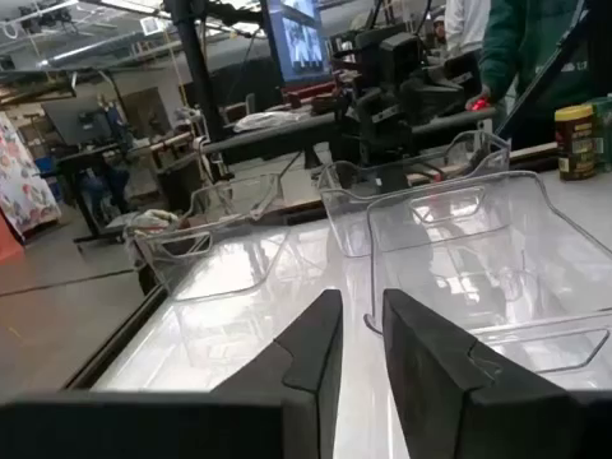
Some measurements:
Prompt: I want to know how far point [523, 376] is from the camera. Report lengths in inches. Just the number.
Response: 2.4

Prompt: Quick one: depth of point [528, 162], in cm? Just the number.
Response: 72.7

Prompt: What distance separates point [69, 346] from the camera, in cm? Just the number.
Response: 256.4

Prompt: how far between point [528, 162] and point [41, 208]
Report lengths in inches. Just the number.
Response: 192.7

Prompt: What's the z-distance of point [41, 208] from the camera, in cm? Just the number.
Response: 444.6

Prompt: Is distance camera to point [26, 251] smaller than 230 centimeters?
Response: no

